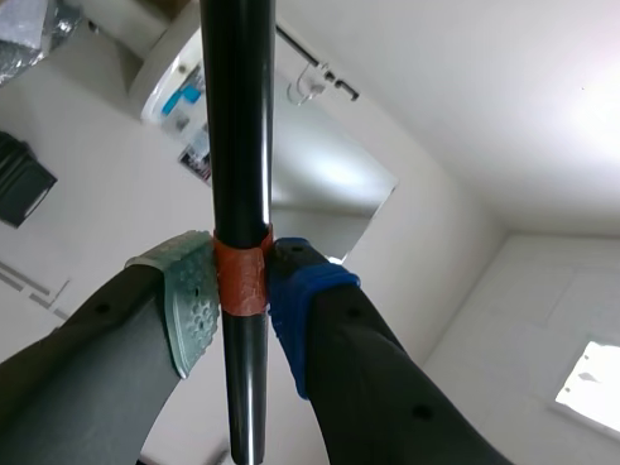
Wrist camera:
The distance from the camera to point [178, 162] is 2.11 m.
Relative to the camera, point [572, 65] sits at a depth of 1.51 m.
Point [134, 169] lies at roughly 2.05 m from the camera.
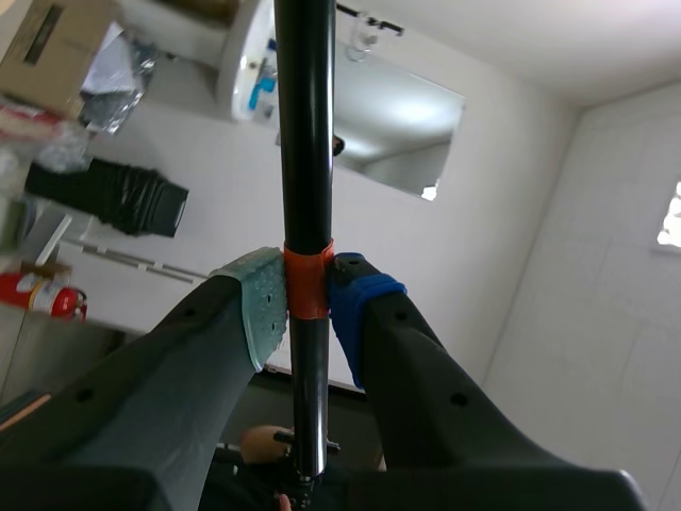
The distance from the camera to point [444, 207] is 2.37 m.
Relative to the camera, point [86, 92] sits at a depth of 1.57 m.
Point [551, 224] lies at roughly 2.40 m from the camera.
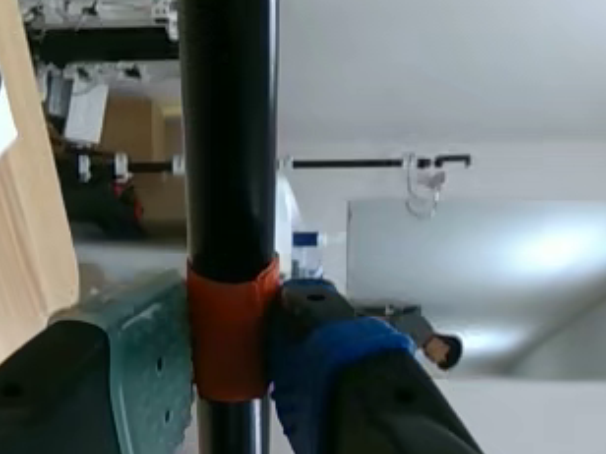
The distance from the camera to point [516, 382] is 2.42 m.
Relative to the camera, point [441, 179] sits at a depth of 2.63 m.
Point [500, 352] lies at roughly 2.45 m from the camera.
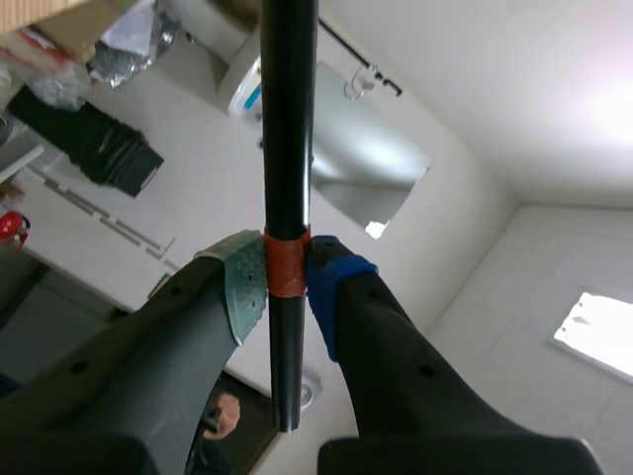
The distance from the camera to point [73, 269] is 2.04 m.
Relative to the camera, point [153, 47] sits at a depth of 1.73 m.
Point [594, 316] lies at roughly 1.71 m from the camera.
